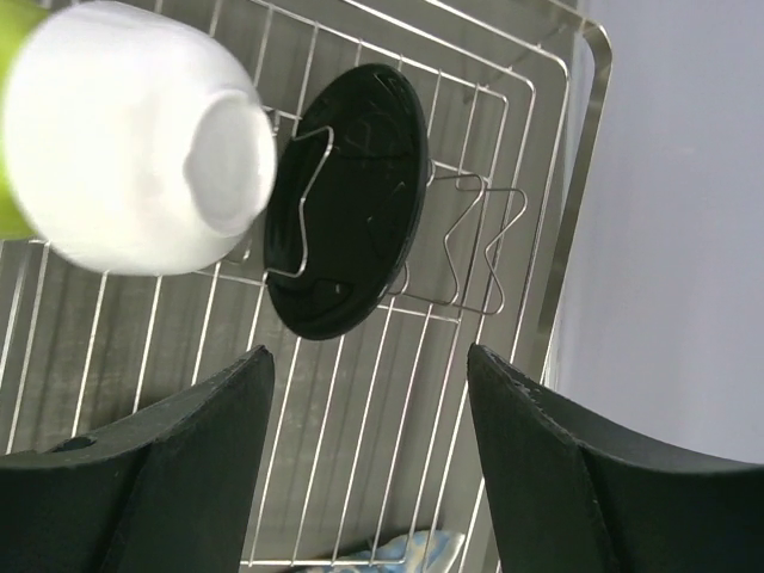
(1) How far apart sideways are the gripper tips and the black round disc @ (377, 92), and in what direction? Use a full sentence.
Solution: The lateral shift required before the jaws line up with the black round disc is 0.2cm right.
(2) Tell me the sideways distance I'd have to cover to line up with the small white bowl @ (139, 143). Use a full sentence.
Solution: The left/right gap between the gripper fingers and the small white bowl measures 7.9cm left.
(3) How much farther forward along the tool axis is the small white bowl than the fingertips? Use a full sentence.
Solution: Along the gripper's pointing direction, the small white bowl lies ahead of the fingertips by 6.0cm.
